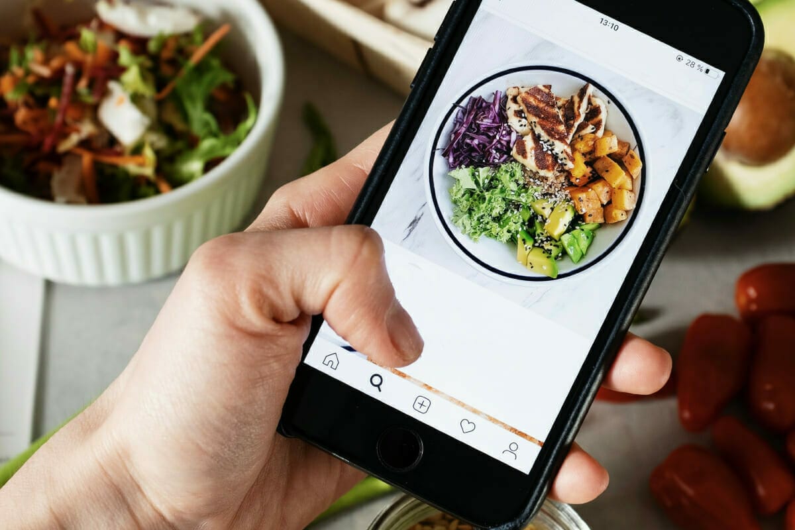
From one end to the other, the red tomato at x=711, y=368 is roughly four centimetres.
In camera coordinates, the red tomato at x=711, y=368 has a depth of forty-three centimetres.
